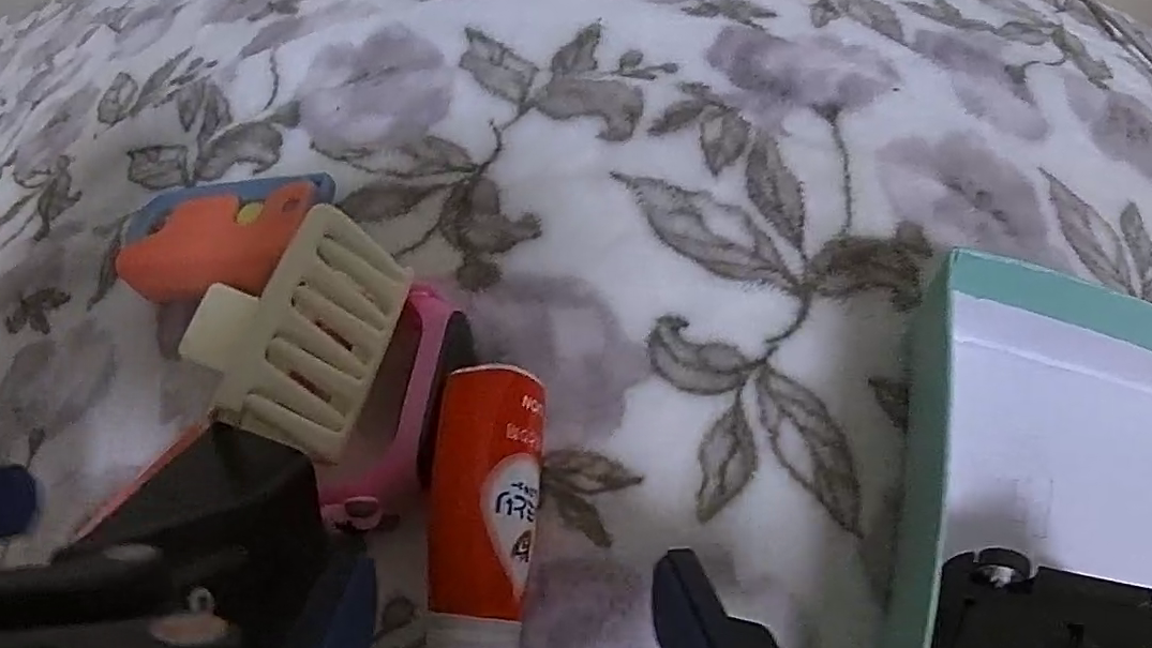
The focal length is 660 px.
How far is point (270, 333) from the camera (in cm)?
12.7
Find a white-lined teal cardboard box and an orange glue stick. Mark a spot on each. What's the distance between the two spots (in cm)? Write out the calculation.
White-lined teal cardboard box: pixel (1076, 403), depth ≈ 12.9 cm
Orange glue stick: pixel (487, 462), depth ≈ 13.2 cm
Offset in the image plane ≈ 15.8 cm
Depth offset = 13.2 - 12.9 = 0.3 cm
Straight-line distance = √(offset in the image plane² + depth offset²) = √(15.8² + 0.3²) = 15.8 cm
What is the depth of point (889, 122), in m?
0.18
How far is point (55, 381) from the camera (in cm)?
19.5
